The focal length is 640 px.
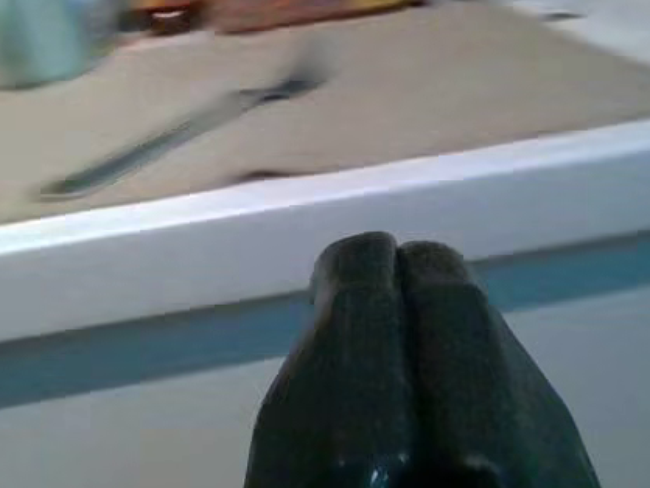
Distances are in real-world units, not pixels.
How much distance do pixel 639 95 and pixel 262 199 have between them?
0.18m

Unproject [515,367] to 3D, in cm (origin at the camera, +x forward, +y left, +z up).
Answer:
(6.8, -2.1, -1.3)

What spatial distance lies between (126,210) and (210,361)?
0.07 m

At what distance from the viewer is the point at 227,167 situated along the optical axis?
0.26 meters

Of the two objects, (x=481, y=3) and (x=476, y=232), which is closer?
(x=476, y=232)

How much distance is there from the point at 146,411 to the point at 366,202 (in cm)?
13.0

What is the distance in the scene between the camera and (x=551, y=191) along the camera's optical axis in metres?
0.23

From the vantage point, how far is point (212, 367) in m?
0.26

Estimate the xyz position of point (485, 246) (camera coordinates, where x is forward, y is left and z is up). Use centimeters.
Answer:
(23.5, -6.0, -0.1)

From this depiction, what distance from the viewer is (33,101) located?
40.1 cm

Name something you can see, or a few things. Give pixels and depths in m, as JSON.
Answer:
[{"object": "pale mug", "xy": [20, 19], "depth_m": 0.414}]

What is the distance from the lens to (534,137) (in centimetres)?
24.9

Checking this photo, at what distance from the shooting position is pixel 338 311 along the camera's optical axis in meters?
0.07

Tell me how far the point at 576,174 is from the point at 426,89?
4.69 inches

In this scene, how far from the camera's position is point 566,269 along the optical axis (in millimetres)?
256

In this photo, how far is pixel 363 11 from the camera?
0.53m

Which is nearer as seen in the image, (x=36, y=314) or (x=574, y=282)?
(x=36, y=314)

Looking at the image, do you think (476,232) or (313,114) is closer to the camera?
(476,232)
